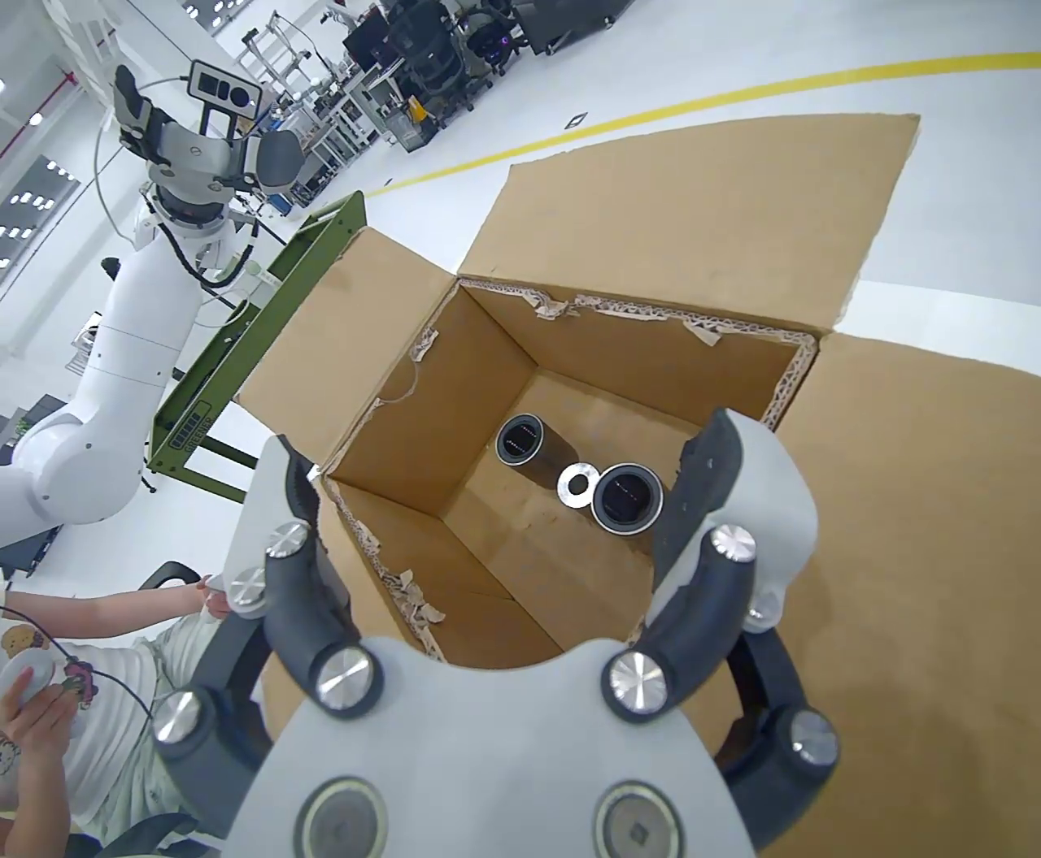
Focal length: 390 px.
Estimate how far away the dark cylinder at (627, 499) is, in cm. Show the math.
Actual size: about 5.1 cm
Edges: (620, 536), (635, 463)
Size in the image = sqrt((635 - 620)^2 + (536 - 463)^2) = 75 px
Distance = focal length * actual size / size in the image = 390 * 5.1 / 75 = 26.5 cm
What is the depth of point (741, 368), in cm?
20.9
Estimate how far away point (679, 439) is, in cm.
32.9
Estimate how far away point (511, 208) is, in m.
0.345
